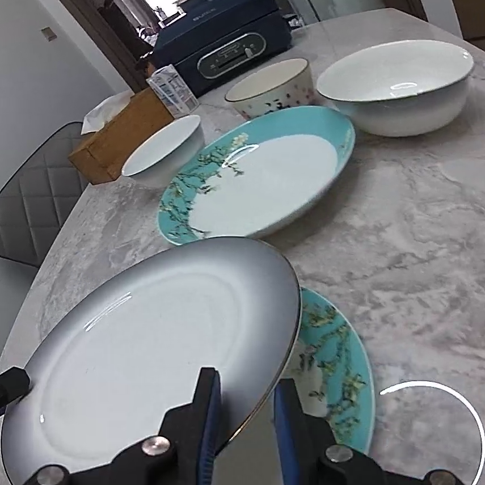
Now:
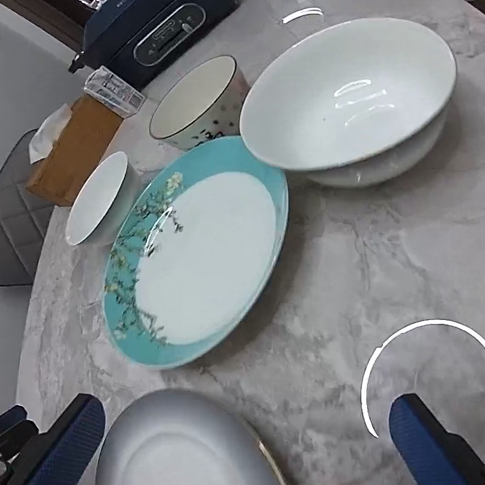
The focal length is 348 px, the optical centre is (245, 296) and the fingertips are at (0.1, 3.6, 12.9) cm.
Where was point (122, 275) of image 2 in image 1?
[177, 202]
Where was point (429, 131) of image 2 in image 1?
[456, 96]
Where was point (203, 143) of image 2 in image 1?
[272, 112]
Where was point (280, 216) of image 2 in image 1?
[343, 150]
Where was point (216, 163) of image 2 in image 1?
[281, 128]
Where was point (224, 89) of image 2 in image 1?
[298, 74]
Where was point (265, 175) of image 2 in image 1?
[327, 132]
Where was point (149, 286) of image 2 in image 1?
[202, 213]
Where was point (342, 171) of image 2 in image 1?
[399, 107]
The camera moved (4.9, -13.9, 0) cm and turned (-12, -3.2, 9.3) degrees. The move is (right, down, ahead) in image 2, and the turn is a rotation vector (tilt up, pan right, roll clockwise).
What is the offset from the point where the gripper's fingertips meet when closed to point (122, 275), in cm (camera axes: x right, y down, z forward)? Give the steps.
In image 1: (177, 202)
Lens distortion: small
With the camera's turn undone = (177, 202) rotated by (12, 3.2, -9.3) degrees = (171, 132)
Shift in y = 132 − 275 = -143 px
Pixels from centre = 132 − 296 = -164 px
Depth = (focal length × move down − pixels from centre × move ahead) ÷ shift = (348 × (-13.9) − (-164) × 0) ÷ (-143) = (-4837.2 − 0) ÷ (-143) = -4837.2 ÷ (-143) = 33.8 cm
Right of the camera ≈ -12.5 cm
Down from the camera ≈ -2.2 cm
From the fingertips = (right, down, depth) − fingertips = (-12.5, -2.2, 33.8) − (0.1, 3.6, 12.9) = (-12.6, -5.8, 20.9) cm
Would closing now pinch that exact spot? no
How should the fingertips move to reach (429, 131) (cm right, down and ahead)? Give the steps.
In image 1: (456, 96)
Lens distortion: too large to triangulate
Depth ≈ 15.9 cm
Right of the camera ≈ 10.3 cm
Down from the camera ≈ -9.2 cm
From the fingertips = (right, down, depth) − fingertips = (10.3, -9.2, 15.9) − (0.1, 3.6, 12.9) = (10.2, -12.8, 3.0) cm
Would closing now pinch that exact spot? no
